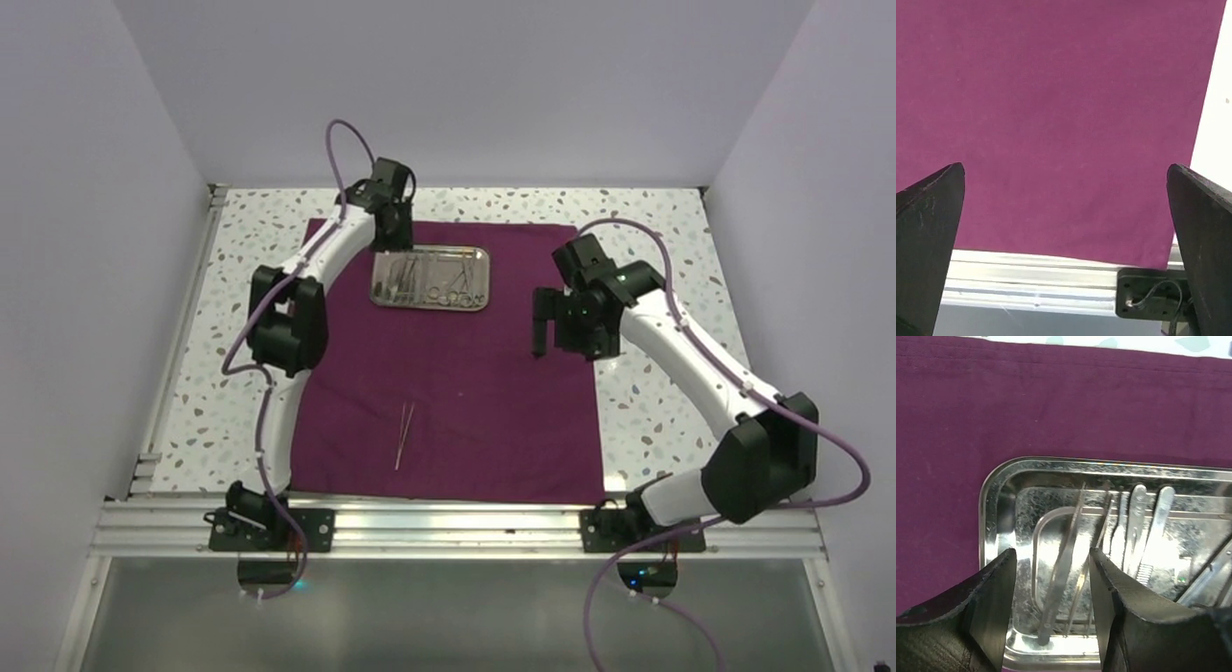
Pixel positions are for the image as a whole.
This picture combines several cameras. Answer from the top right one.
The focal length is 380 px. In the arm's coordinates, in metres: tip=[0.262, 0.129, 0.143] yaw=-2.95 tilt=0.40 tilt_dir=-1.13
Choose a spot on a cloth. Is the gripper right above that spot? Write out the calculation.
Cloth: pixel (1042, 36)
Spot straight below the gripper: (1086, 66)
Gap right in the image ≈ -0.030 m
Gap up in the image ≈ 0.020 m
Image right, in the arm's axes = (cos(yaw), sin(yaw)) = (cos(-2.95), sin(-2.95)) = (-0.982, -0.190)
Image up, in the arm's axes = (-sin(yaw), cos(yaw)) = (0.190, -0.982)
Move = gap right * image right + gap up * image up = -0.030 * (-0.982, -0.190) + 0.020 * (0.190, -0.982) = (0.033, -0.014) m
Goal = tip + move = (0.262, 0.129) + (0.033, -0.014) = (0.295, 0.115) m
Length of the move = sqrt(0.033^2 + (-0.014)^2) = 0.036 m
Lined up (within 0.02 m)? 0.036 >= 0.02, so no
